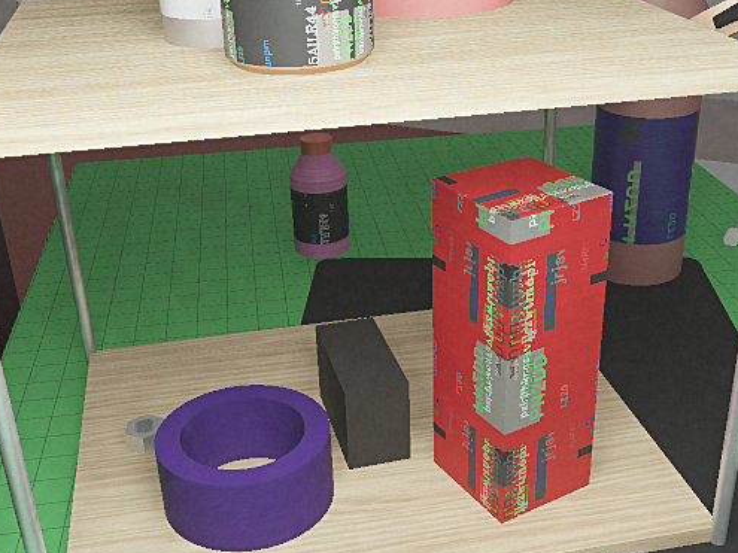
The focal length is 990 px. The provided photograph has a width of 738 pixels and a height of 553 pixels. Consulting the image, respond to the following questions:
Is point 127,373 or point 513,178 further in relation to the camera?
point 127,373

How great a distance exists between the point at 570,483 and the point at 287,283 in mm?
389

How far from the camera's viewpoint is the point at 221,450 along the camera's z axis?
647mm

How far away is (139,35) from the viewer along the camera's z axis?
56.2 centimetres

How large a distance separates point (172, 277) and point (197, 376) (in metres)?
0.206

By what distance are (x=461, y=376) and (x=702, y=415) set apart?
0.221m

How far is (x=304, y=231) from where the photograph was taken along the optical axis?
37.68 inches

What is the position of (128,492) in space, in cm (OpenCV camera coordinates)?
(-15.3, 13.8, 62.9)

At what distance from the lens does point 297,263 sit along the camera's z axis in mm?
958

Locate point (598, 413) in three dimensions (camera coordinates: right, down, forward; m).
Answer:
(0.161, 0.096, 0.689)

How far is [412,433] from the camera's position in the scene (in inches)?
26.63

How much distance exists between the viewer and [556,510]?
23.52 inches

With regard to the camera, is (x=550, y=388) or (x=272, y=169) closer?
(x=550, y=388)

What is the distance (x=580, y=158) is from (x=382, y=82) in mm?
788

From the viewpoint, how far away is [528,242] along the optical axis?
513mm

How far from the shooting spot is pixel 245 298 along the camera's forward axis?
0.893 meters

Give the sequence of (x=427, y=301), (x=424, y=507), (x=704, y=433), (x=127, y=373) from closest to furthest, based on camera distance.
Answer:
(x=424, y=507) → (x=704, y=433) → (x=127, y=373) → (x=427, y=301)
